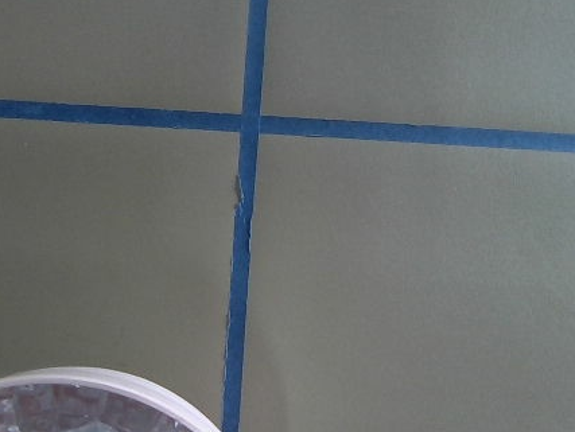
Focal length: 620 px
(1) Determine whether the spot at (224, 102) is positioned at a distance of less than 20 inches from the camera.
Solution: yes
(2) How far off is the spot at (98, 55) from the spot at (381, 51)? (in inches) Roughly is fine.
Solution: 6 inches
(3) Where along the depth axis is the spot at (563, 92), counting from the camera? (in inches) Roughly is fine.
Solution: 14 inches
(4) Checking: how far is the spot at (381, 51) from my camera right now? (in inches) Roughly is fine.
Solution: 14 inches
(5) Looking at this photo, what's the depth of the spot at (181, 299)? (in inches) Roughly is fine.
Solution: 14 inches
